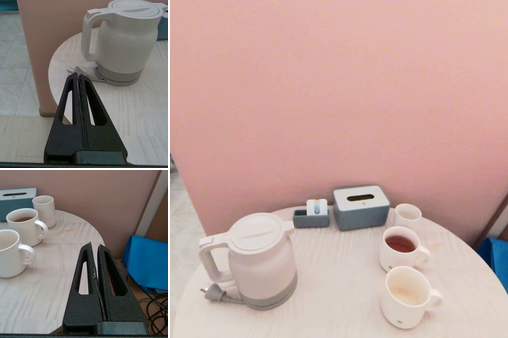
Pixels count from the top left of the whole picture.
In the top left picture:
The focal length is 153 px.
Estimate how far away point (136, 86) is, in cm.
43.6
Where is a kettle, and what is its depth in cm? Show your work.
Pixel: (120, 42)
Endpoints: (82, 31), (153, 48)
Size in the image = √((153 − 82)² + (48 − 31)²) = 73 px
Physical size ≈ 17.7 cm
Depth = focal length × physical size ÷ size in the image = 153 × 17.7 ÷ 73 = 37.1 cm
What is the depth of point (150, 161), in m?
0.292
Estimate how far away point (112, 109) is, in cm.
37.9
